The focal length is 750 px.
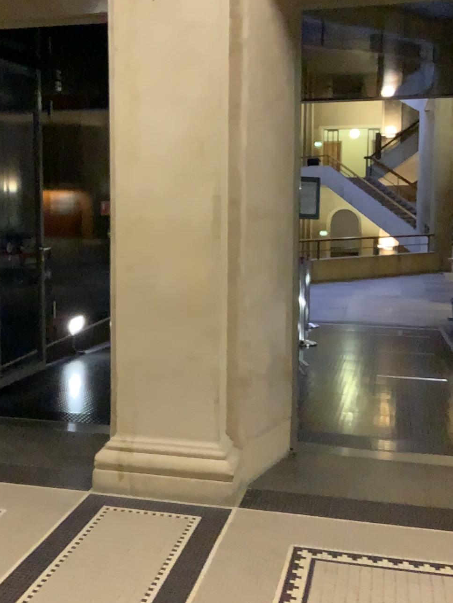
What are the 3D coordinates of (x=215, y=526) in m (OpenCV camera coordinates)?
(-0.05, 0.99, 3.38)

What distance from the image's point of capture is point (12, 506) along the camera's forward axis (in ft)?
11.7

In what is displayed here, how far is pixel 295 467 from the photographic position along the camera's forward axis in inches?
162

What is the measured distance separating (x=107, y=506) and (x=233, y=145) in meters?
1.81

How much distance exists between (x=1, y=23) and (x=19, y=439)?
252 cm

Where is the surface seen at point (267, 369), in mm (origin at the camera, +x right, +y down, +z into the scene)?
(221, 363, 4088)

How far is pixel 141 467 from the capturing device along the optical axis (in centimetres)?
376

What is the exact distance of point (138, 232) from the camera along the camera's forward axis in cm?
366

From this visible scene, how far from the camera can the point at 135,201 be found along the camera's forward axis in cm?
364

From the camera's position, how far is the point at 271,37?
12.7 feet

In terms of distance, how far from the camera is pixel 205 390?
3692 millimetres

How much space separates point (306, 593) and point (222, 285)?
143 centimetres

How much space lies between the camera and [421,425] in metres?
4.76

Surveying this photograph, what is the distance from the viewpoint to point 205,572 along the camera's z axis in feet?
9.82

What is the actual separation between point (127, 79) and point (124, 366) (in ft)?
4.68

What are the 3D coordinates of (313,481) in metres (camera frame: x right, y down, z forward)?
(0.44, 0.91, 3.92)
